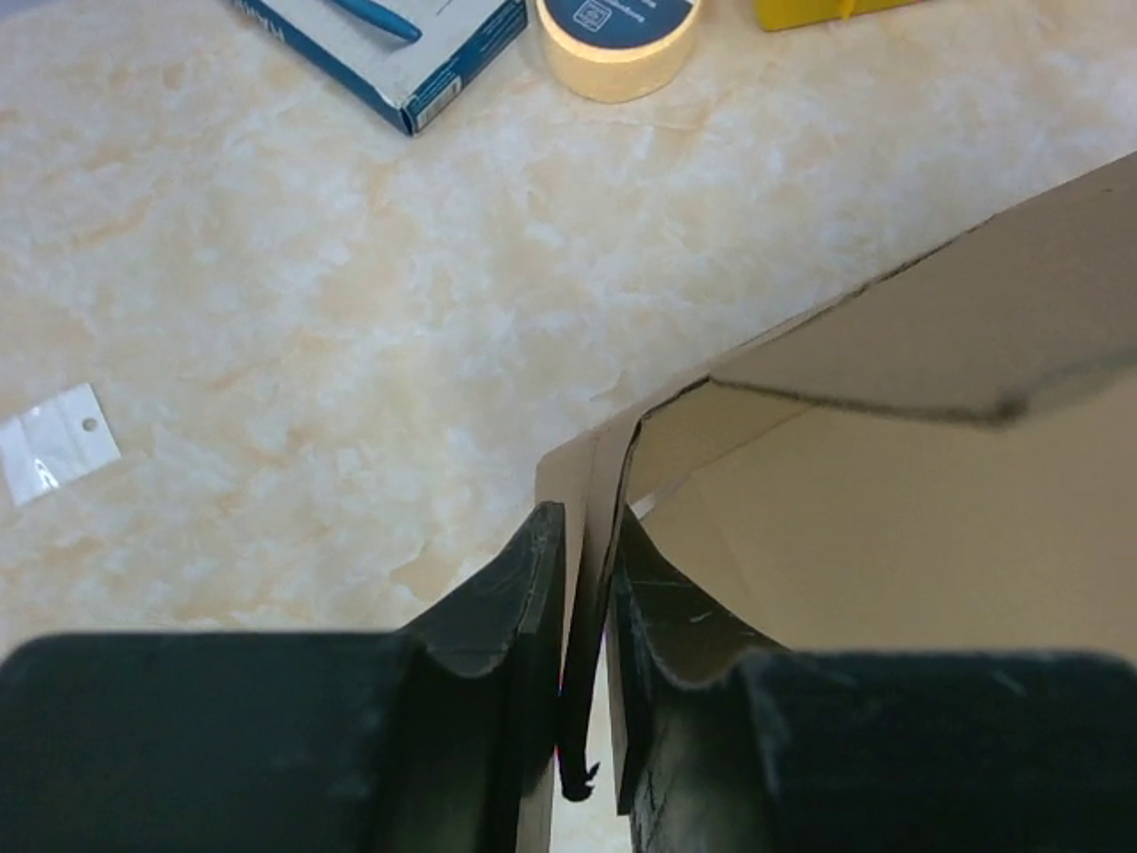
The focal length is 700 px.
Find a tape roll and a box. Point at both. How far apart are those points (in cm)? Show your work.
Tape roll: pixel (613, 52), depth ≈ 40.7 cm
Box: pixel (409, 80), depth ≈ 41.3 cm
Gap across the image ≈ 12.3 cm
Depth gap = 41.3 − 40.7 = 0.6 cm
Total distance = √(gap across the image² + depth gap²) = √(12.3² + 0.6²) = 12.3 cm
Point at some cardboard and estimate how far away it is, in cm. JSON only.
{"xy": [901, 471], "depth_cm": 35.6}
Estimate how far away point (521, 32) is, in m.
0.456
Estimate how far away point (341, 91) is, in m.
0.452
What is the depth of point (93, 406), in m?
0.412
